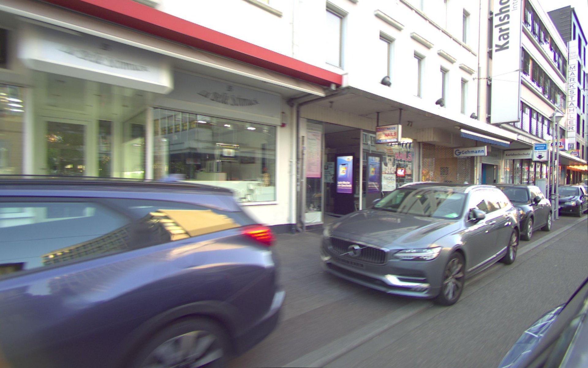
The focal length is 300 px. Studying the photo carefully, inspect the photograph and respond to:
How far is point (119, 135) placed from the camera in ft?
24.2

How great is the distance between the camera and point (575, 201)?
13.9m

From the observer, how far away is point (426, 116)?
9795mm

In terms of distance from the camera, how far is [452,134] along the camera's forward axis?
40.7 feet

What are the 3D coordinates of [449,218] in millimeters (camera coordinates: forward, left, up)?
(4246, -2224, -515)

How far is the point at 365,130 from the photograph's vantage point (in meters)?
10.3

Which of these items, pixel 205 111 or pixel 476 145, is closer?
pixel 205 111

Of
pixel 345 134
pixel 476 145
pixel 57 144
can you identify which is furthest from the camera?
pixel 476 145

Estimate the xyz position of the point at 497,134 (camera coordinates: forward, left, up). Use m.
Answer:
(13.55, -9.24, 1.98)

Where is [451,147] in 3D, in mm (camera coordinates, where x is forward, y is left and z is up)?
(15023, -7959, 1591)

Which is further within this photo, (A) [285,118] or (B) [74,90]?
(A) [285,118]

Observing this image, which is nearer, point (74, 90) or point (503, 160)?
point (74, 90)

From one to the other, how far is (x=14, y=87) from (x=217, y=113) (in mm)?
3215

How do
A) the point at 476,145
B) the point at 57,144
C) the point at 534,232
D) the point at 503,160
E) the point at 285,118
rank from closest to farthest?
the point at 285,118 < the point at 57,144 < the point at 534,232 < the point at 476,145 < the point at 503,160

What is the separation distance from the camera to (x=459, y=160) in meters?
16.6

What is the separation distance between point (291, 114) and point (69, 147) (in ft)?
20.3

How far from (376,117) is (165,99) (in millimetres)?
6697

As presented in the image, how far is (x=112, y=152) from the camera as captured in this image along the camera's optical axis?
7235 mm

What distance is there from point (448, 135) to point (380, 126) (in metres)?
4.96

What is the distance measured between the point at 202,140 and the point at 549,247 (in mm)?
10231

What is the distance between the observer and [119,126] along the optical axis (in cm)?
739

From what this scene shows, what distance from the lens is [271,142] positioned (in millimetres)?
7772

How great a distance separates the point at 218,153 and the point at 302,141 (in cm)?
236
